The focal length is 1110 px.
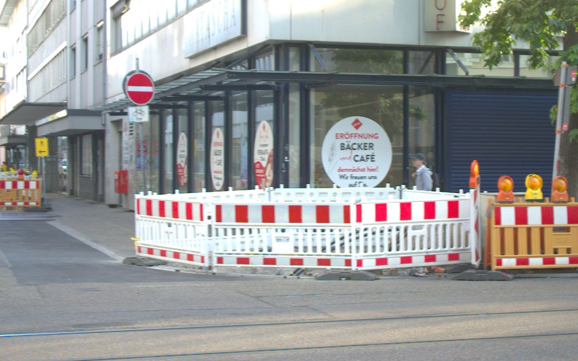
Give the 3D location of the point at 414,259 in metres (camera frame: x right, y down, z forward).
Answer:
(1.75, 1.09, 15.48)

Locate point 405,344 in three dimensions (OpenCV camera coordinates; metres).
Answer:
(0.99, 1.39, 9.46)

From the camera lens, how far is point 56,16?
6198 cm

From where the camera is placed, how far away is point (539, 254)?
15578 millimetres

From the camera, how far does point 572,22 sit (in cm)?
1641

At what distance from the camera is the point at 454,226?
16.0m

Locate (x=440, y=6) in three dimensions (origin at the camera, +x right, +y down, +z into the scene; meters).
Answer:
(2.80, -3.19, 20.49)

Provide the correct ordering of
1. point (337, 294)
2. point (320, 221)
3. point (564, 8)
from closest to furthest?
point (337, 294) < point (320, 221) < point (564, 8)

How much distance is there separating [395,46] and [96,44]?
27266 mm

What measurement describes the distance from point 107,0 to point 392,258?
25967 millimetres

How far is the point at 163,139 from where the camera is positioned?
33.1 meters

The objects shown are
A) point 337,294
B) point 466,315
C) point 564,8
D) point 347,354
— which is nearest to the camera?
point 347,354

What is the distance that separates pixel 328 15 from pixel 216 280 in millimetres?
6665

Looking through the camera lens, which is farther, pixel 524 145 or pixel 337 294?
pixel 524 145

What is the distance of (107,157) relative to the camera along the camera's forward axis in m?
42.7

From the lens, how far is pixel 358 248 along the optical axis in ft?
62.0

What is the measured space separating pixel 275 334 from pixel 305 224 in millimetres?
5760

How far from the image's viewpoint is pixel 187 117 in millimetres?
29527

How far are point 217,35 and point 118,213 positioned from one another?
1117cm

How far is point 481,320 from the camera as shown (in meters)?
10.8

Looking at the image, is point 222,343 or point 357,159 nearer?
point 222,343

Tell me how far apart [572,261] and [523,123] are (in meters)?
6.79
